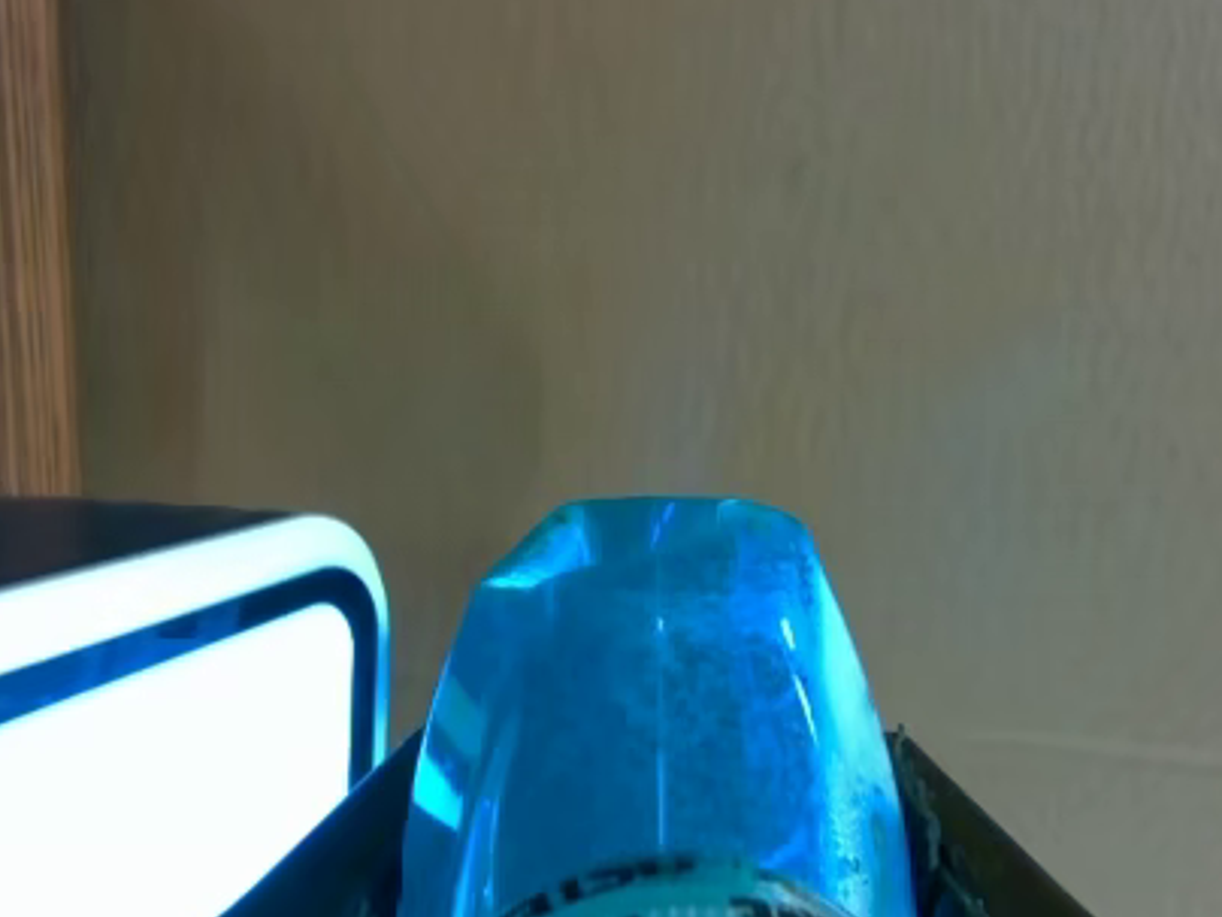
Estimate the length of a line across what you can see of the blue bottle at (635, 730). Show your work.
Actual span ≈ 4.0 cm
Opposite edges: (428, 730), (878, 730)
Span in the image = 878 − 428 = 450 px
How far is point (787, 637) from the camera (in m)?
0.088
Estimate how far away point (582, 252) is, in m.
0.223
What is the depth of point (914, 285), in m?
0.220
